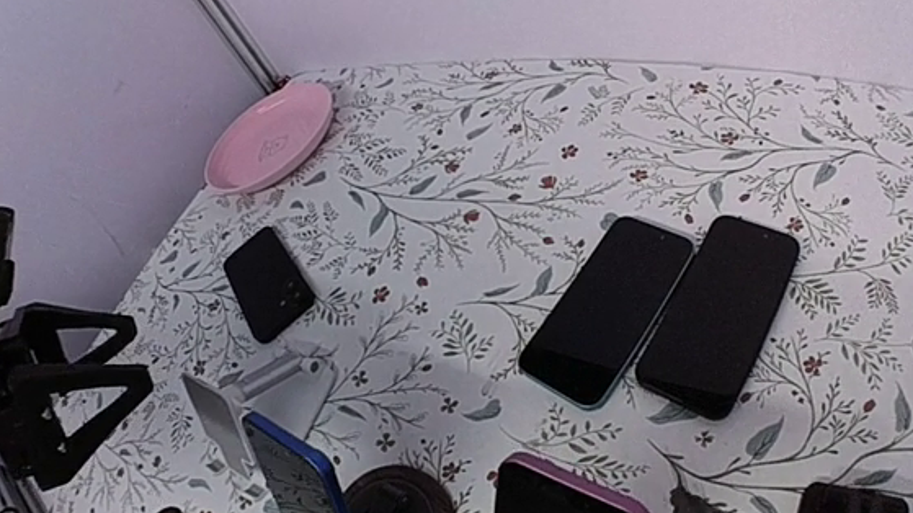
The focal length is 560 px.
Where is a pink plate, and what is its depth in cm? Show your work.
Position in the image: (281, 129)
Edge pixels: (219, 190), (322, 87)
Span in pixels = sqrt((322 - 219)**2 + (190 - 87)**2) = 146 px
Real span ~ 19.1 cm
Depth = focal length * real span / span in pixels = 560 * 19.1 / 146 = 73.3 cm
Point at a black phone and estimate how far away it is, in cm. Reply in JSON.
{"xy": [275, 293], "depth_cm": 52.9}
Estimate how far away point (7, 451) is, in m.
0.228
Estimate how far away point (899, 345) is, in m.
0.266
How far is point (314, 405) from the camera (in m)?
0.437
